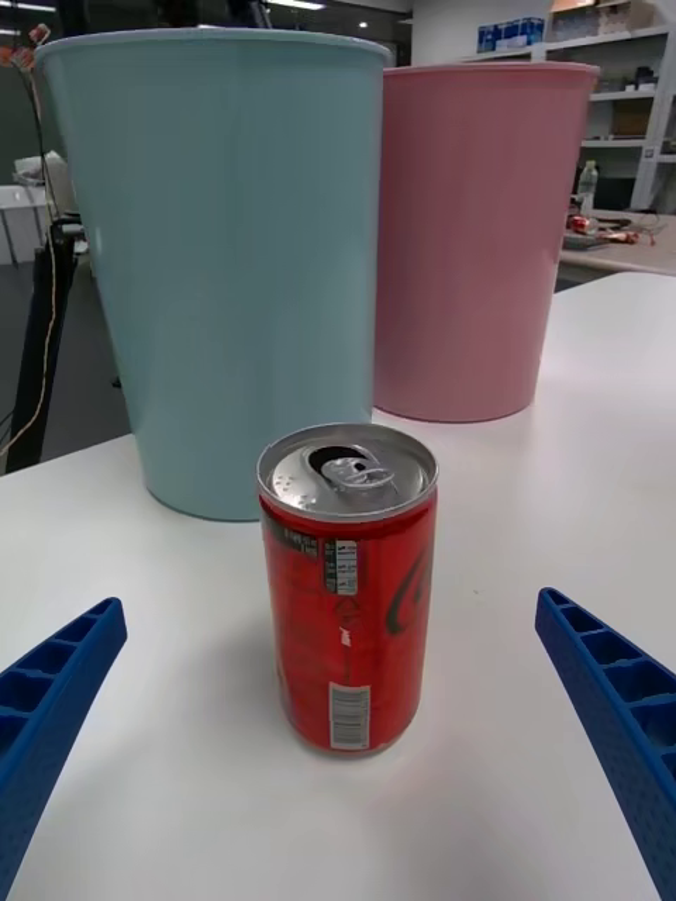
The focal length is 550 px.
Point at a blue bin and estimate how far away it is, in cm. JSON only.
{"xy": [231, 223], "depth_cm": 22.9}
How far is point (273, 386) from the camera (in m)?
0.27
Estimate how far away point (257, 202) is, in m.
0.23
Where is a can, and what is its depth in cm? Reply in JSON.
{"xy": [348, 537], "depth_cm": 14.2}
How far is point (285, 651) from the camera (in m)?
0.17
